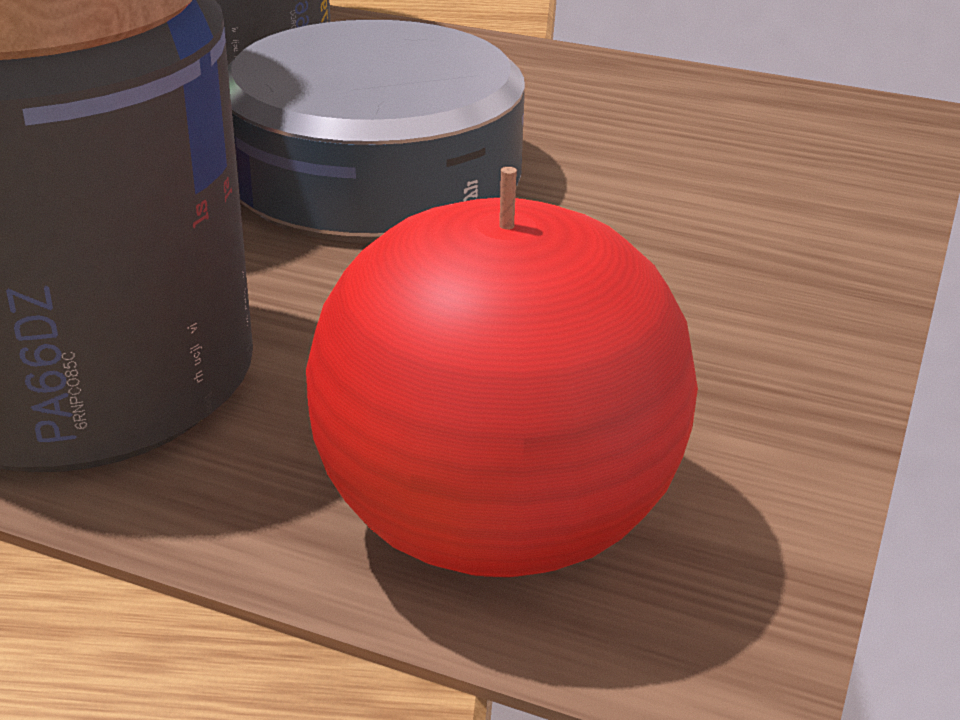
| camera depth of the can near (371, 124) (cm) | 32.6 |
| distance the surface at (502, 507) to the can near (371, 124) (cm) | 15.0 |
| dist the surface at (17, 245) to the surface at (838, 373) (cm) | 17.9 |
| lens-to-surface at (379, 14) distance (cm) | 50.2 |
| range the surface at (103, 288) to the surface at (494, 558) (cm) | 8.8 |
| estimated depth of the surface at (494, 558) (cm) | 21.3 |
